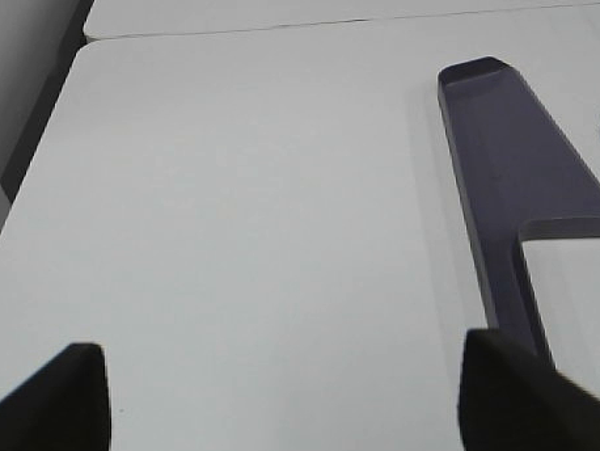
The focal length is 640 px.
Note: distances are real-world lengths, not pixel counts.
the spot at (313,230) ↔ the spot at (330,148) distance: 90 mm
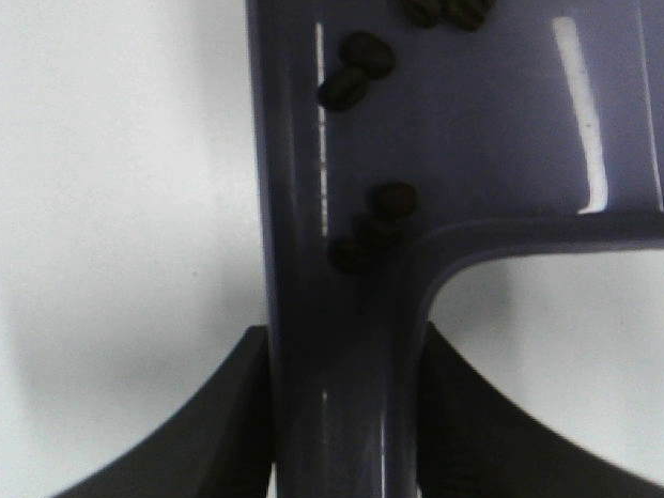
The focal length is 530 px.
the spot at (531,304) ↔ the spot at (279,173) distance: 69 mm
